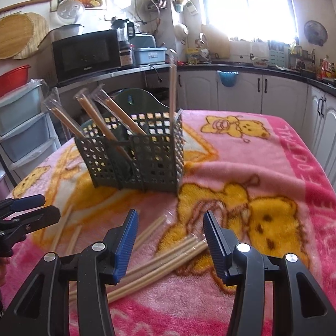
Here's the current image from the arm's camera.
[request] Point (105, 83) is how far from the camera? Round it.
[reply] 130 centimeters.
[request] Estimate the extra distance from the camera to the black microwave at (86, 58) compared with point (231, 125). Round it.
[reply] 22 centimeters.
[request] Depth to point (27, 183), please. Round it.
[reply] 37 centimeters.
